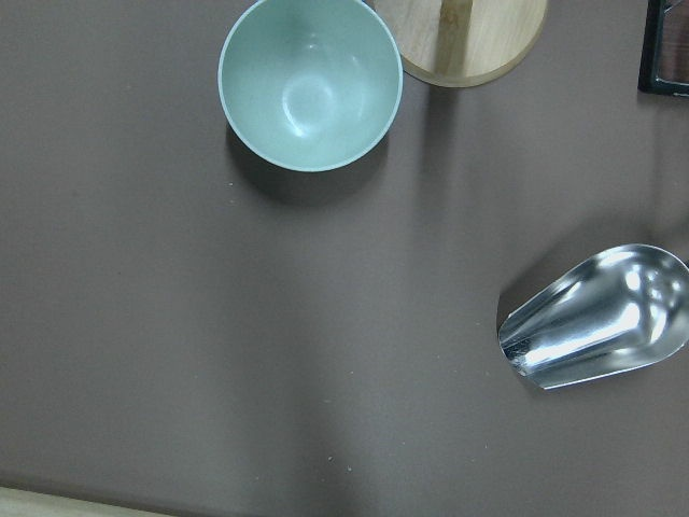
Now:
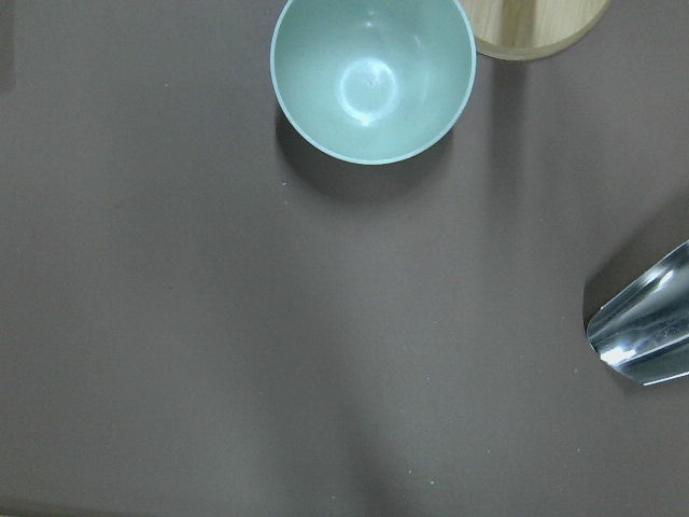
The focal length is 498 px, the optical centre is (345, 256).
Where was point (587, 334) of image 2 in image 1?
[499, 339]
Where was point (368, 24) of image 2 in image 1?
[312, 44]
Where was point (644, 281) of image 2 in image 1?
[553, 291]
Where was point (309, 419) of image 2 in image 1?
[240, 404]
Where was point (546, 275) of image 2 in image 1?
[465, 283]
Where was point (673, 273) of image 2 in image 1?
[580, 284]
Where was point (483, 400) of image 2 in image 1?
[402, 395]
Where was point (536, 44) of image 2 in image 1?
[466, 74]
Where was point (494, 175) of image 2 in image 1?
[423, 189]
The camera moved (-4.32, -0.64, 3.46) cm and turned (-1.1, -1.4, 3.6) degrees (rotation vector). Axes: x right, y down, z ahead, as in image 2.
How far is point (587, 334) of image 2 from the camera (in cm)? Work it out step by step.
Same point in image 1: (499, 339)
Lens distortion: small
Without the rotation = (499, 339) rotated by (1.1, 1.4, -3.6) degrees = (517, 320)
Disparity in x = 517 − 587 = -70 px
Pixels from centre = 517 − 345 = 172 px
Depth = (focal length × move right − pixels from centre × move ahead) ÷ disparity = (498 × (-4.32) − 172 × 3.46) ÷ (-70) = (-2151.36 − 595.12) ÷ (-70) = -2746.48 ÷ (-70) = 39.2 cm
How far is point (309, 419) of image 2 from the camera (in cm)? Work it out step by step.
Same point in image 1: (240, 404)
Lens distortion: small
Without the rotation = (240, 404) rotated by (1.1, 1.4, -3.6) degrees = (262, 399)
Disparity in x = 262 − 309 = -47 px
Pixels from centre = 262 − 345 = -83 px
Depth = (focal length × move right − pixels from centre × move ahead) ÷ disparity = (498 × (-4.32) − (-83) × 3.46) ÷ (-47) = (-2151.36 − (-287.18)) ÷ (-47) = -1864.18 ÷ (-47) = 39.7 cm
